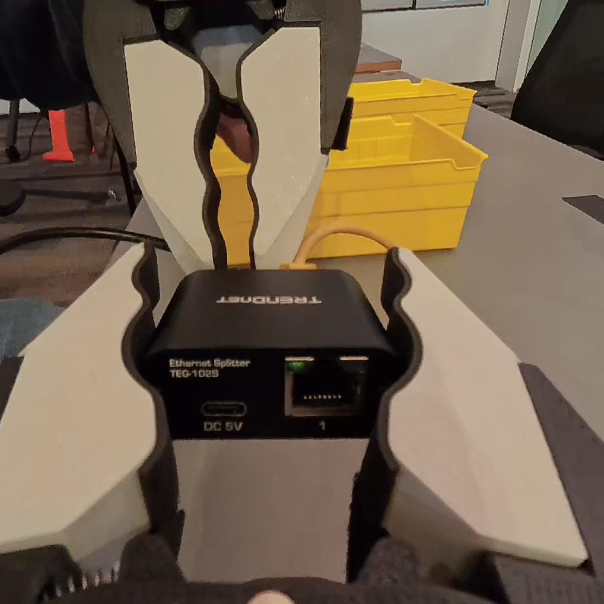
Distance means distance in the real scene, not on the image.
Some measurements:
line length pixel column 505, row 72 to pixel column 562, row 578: 5853 millimeters.
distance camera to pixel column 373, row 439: 79 millimeters.
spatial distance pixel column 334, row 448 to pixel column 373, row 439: 237 millimeters.
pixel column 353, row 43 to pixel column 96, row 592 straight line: 160 millimeters.
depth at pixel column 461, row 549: 65 millimeters.
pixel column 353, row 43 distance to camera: 155 millimeters.
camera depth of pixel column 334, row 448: 305 millimeters.
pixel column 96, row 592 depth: 51 millimeters.
